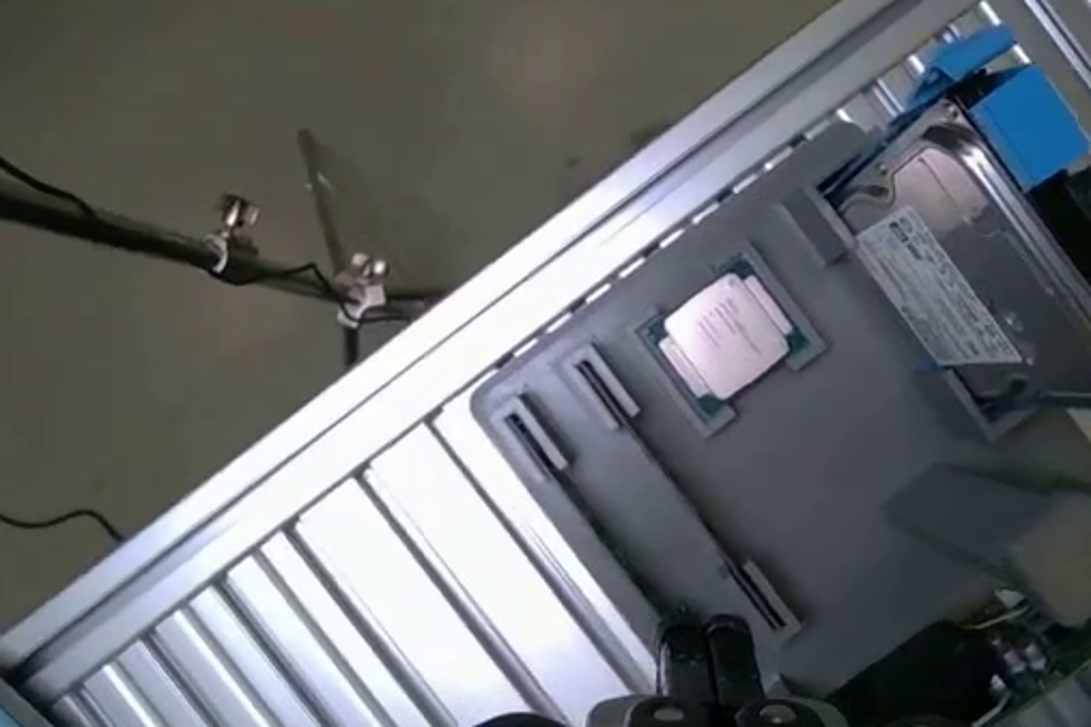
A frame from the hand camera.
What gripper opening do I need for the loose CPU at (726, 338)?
It's about 5.1 centimetres across.
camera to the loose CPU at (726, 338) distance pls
About 34.8 centimetres.
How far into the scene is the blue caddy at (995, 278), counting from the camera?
The depth is 24.7 centimetres.
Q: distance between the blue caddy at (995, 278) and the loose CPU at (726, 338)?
Estimated: 12.2 centimetres.
